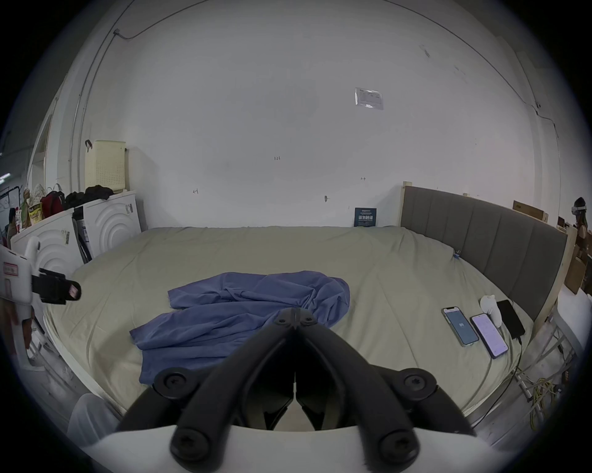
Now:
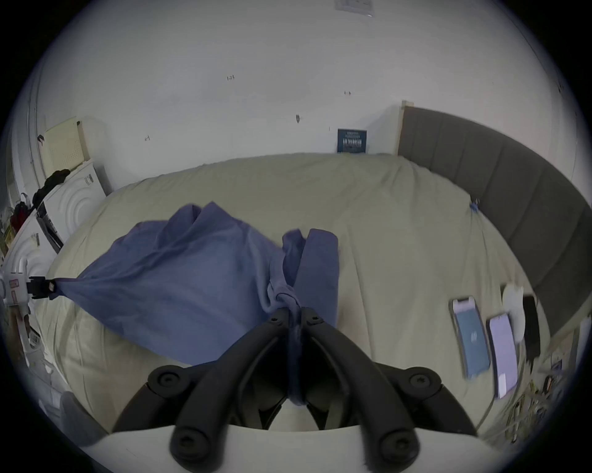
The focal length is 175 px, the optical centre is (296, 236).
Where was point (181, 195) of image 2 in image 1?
[242, 249]
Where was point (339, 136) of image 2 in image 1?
[356, 213]
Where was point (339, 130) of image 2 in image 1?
[356, 208]
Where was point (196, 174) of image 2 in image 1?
[246, 235]
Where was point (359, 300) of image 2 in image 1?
[390, 309]
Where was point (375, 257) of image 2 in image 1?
[394, 290]
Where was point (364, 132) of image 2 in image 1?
[375, 209]
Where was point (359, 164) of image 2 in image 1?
[373, 235]
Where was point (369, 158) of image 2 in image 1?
[379, 230]
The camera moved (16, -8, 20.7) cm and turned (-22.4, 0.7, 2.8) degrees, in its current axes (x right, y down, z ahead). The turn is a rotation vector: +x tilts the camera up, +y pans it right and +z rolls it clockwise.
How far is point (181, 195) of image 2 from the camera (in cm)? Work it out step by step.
Same point in image 1: (242, 249)
Lens distortion: too large to triangulate
Depth by eye ≈ 54.3 cm
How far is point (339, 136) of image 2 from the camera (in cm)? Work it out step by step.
Same point in image 1: (356, 213)
Lens distortion: too large to triangulate
Depth by eye ≈ 87.9 cm
